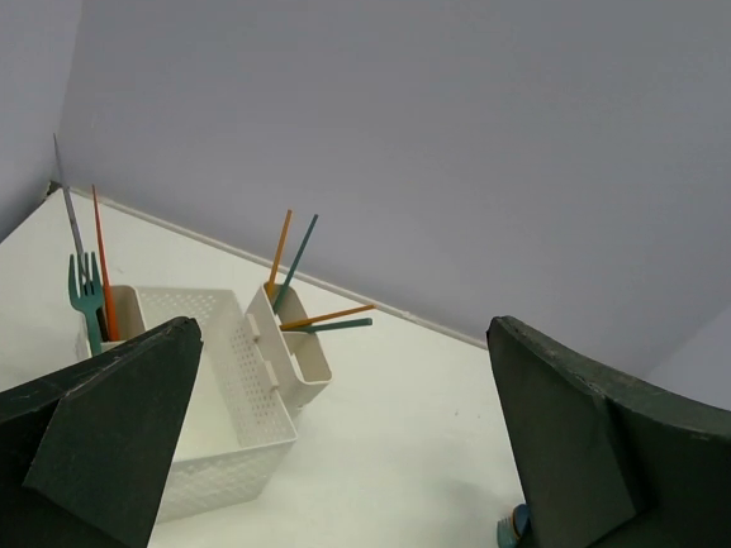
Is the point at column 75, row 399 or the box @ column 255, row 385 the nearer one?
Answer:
the point at column 75, row 399
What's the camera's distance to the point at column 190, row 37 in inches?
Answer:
24.4 inches
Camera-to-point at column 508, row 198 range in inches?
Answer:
30.8 inches
